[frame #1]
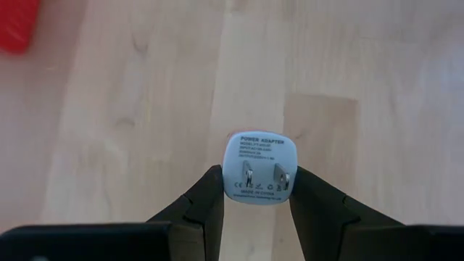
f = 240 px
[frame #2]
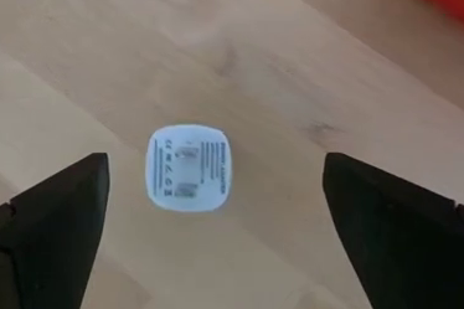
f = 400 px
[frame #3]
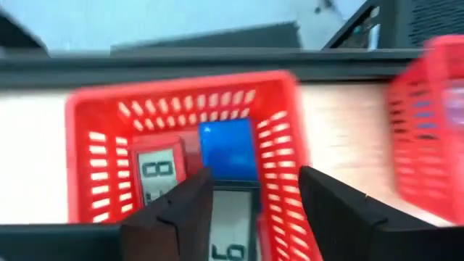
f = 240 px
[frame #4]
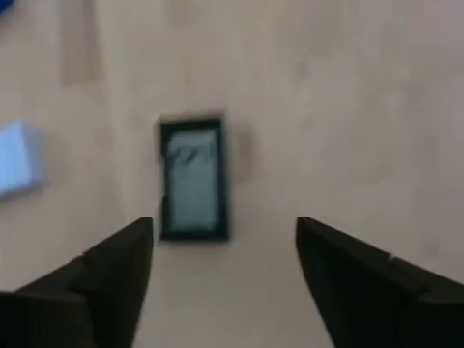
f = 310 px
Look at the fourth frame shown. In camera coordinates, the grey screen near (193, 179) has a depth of 14.8 cm.
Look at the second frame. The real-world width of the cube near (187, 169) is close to 2.8 cm.
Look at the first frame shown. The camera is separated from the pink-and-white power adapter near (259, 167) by 9.6 cm.
